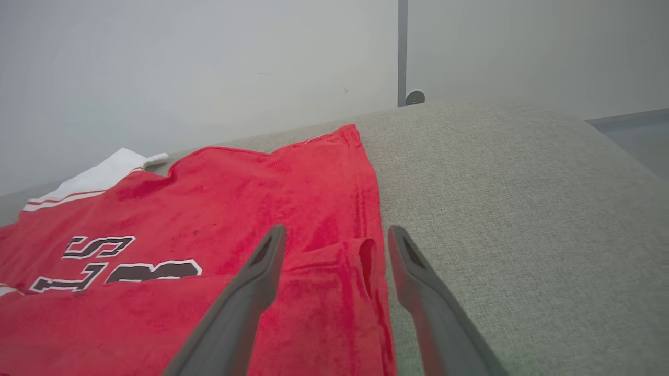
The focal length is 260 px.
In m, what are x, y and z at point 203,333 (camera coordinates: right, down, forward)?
(-0.031, 0.035, 0.060)

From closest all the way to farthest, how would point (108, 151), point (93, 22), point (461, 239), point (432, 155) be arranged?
point (461, 239) < point (432, 155) < point (93, 22) < point (108, 151)

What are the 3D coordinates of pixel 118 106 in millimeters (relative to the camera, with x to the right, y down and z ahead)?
(-414, -153, 481)

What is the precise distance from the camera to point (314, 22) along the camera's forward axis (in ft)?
1.383

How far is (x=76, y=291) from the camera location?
0.635 feet

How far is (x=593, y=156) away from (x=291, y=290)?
291 millimetres

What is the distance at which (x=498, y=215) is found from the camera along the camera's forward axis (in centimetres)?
19.8

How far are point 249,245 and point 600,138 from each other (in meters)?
0.350

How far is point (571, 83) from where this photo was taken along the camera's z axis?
1.860 ft

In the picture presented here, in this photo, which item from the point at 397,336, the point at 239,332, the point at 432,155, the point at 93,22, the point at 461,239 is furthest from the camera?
the point at 93,22

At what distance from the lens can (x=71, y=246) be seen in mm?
229

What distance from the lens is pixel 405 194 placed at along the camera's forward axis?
0.227m

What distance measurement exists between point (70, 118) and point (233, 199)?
510mm

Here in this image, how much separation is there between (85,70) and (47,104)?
124mm

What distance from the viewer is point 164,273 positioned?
0.197m

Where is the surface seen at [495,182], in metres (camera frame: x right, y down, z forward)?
(0.139, -0.003, 0.222)

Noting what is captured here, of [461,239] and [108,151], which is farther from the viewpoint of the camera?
[108,151]

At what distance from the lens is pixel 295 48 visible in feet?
1.464

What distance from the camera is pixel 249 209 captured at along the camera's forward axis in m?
0.233

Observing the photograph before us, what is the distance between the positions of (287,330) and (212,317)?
0.094 m

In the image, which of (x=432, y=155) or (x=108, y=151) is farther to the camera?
(x=108, y=151)

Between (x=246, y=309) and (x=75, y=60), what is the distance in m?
0.597

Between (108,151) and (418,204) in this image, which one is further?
(108,151)
